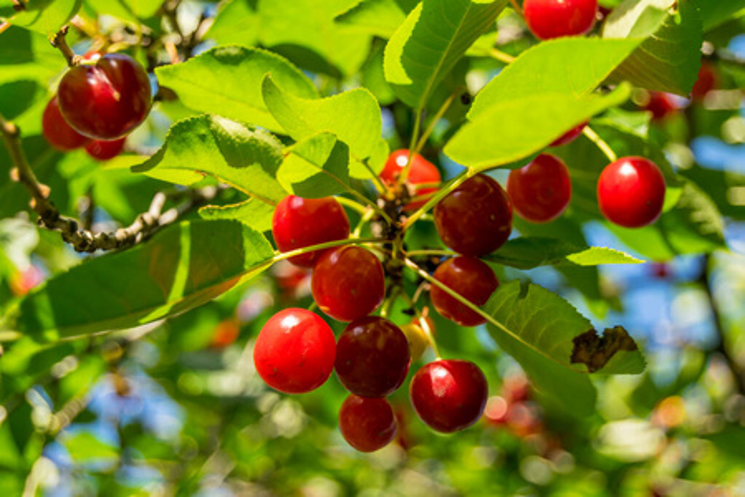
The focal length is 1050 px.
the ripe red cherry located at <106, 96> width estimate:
1.9 cm.
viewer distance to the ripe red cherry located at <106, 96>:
21.3 cm.
